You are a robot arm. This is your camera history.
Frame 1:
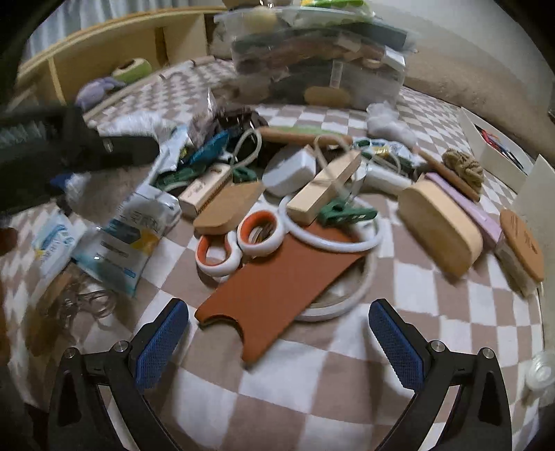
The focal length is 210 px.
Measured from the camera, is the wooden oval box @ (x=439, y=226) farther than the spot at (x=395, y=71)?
no
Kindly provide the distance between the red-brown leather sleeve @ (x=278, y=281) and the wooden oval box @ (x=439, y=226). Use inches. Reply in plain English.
The red-brown leather sleeve @ (x=278, y=281) and the wooden oval box @ (x=439, y=226) sit about 5.1 inches from each other.
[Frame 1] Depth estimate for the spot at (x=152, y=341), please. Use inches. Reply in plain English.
From the lens, the spot at (x=152, y=341) is about 2.7 inches away.
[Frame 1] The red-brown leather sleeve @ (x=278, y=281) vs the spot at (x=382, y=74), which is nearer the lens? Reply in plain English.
When the red-brown leather sleeve @ (x=278, y=281) and the spot at (x=382, y=74) are compared by distance to the camera, the closer is the red-brown leather sleeve @ (x=278, y=281).
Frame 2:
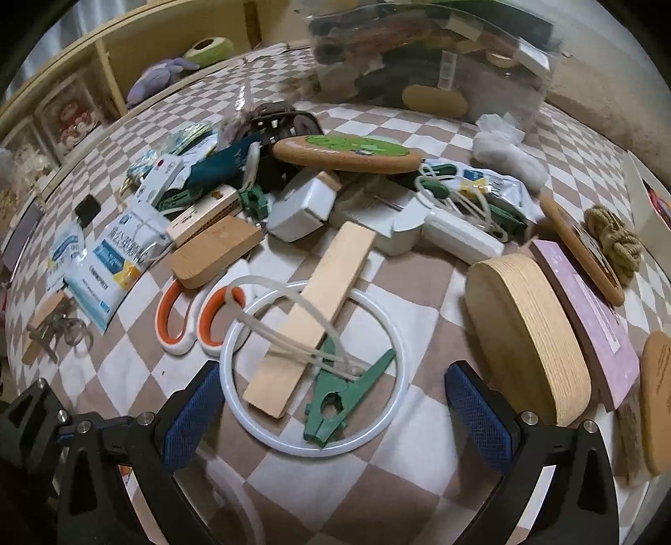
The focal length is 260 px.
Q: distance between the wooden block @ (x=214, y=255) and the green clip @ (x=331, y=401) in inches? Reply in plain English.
From the wooden block @ (x=214, y=255) to the green clip @ (x=331, y=401) it is 3.8 inches.
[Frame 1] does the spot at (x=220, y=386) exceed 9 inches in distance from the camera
no
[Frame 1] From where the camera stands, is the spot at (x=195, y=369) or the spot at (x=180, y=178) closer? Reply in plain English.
Comparing the spot at (x=195, y=369) with the spot at (x=180, y=178), the nearer to the camera is the spot at (x=195, y=369).
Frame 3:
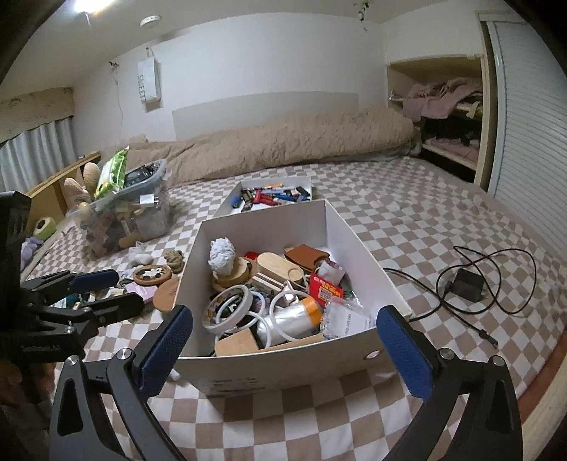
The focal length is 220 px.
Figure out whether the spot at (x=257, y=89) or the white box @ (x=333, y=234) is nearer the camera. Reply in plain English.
Of the two, the white box @ (x=333, y=234) and the spot at (x=257, y=89), the one nearest the camera is the white box @ (x=333, y=234).
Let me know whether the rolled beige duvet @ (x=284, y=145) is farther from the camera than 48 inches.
no
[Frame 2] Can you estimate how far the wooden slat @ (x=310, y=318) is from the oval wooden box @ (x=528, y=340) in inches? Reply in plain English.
Measured in 3D, the distance from the oval wooden box @ (x=528, y=340) to the wooden slat @ (x=310, y=318) is 3.5 inches.
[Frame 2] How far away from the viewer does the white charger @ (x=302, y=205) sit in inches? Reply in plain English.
In camera coordinates, the white charger @ (x=302, y=205) has a depth of 4.7 inches.
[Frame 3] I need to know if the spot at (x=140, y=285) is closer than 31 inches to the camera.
yes
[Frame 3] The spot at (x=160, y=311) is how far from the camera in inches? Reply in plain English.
The spot at (x=160, y=311) lies at roughly 13.1 inches from the camera.
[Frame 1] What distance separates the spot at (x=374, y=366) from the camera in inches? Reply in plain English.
Seen from the camera, the spot at (x=374, y=366) lies at a depth of 3.9 inches.
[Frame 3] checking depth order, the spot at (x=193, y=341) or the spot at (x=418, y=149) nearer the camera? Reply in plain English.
Comparing the spot at (x=193, y=341) with the spot at (x=418, y=149), the nearer to the camera is the spot at (x=193, y=341).
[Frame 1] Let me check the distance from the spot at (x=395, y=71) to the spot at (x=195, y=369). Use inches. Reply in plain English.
The spot at (x=395, y=71) and the spot at (x=195, y=369) are 19.5 inches apart.
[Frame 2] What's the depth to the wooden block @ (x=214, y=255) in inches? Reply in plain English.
The distance from the camera to the wooden block @ (x=214, y=255) is 5.2 inches.
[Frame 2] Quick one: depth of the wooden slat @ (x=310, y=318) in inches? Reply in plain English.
From where the picture was taken, the wooden slat @ (x=310, y=318) is about 4.2 inches away.
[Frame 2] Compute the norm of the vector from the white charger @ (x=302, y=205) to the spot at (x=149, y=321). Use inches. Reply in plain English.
The distance separating the white charger @ (x=302, y=205) and the spot at (x=149, y=321) is roughly 4.5 inches.
